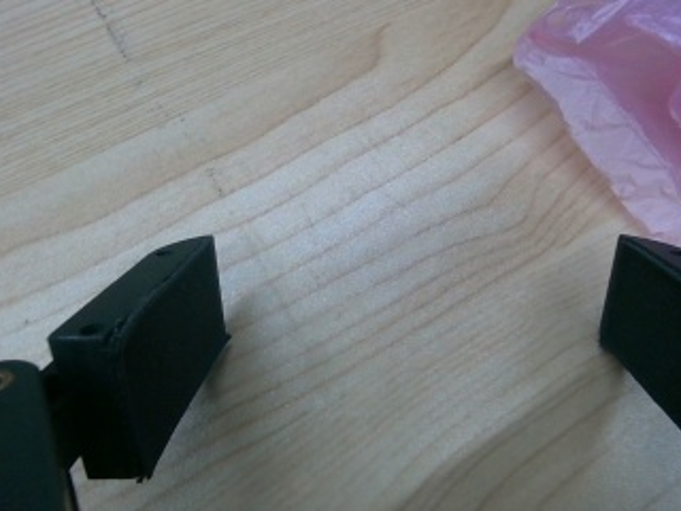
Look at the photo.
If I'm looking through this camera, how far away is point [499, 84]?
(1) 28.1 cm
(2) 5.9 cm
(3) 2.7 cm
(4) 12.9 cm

(4)

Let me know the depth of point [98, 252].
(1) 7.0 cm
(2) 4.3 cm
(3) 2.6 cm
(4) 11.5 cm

(4)

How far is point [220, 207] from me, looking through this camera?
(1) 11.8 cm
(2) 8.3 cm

(1)

